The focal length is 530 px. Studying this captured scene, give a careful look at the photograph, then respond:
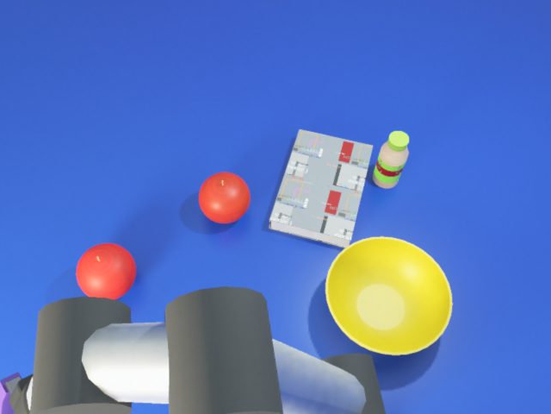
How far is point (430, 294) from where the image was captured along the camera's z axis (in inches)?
29.95

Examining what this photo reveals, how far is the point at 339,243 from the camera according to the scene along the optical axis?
82.5 cm

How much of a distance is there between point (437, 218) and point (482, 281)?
0.391 feet

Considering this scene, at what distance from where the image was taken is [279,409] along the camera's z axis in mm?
333

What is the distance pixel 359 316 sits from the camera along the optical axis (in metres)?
0.77

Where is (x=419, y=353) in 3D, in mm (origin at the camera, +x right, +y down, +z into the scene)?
(202, 205, 745)

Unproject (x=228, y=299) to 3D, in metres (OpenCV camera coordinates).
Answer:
(-0.031, 0.061, 0.346)

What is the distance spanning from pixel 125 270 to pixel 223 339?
1.442ft

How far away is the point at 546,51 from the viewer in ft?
3.48

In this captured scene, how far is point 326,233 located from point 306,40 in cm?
45.7

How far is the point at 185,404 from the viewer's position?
12.49 inches

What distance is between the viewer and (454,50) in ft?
3.47

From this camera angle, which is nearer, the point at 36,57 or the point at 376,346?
the point at 376,346

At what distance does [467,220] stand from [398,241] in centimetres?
16.0

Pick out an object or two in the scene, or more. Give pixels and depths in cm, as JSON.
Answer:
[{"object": "bottle", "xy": [391, 160], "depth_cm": 82.3}, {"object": "bowl", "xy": [388, 296], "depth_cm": 78.3}, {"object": "book", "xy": [321, 188], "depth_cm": 85.0}]

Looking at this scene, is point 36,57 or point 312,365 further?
point 36,57

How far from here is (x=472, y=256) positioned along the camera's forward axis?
824mm

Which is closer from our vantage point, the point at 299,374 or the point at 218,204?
the point at 299,374
